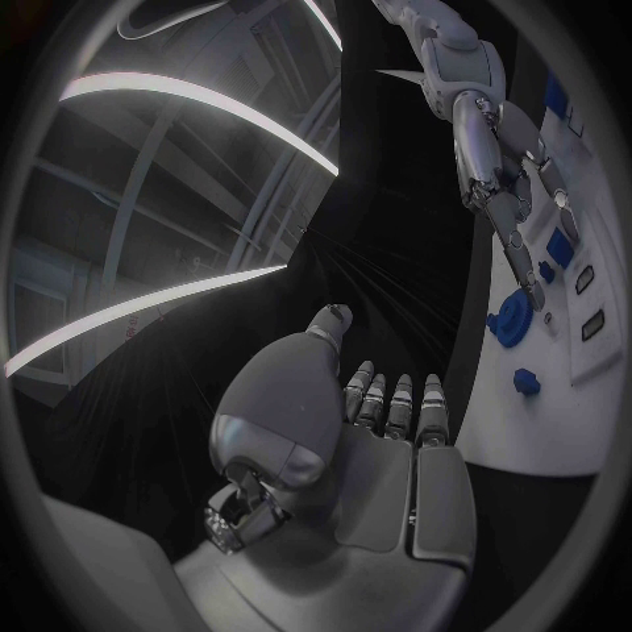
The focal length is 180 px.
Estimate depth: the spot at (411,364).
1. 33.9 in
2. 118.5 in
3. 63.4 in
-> 1
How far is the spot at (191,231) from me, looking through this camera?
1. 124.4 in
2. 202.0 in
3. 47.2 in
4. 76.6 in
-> 4
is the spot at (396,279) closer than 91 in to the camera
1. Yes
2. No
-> 1
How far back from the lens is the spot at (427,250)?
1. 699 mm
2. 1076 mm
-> 2
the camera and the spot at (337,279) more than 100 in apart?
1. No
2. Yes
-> 1
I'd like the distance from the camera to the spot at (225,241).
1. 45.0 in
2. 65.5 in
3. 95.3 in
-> 3
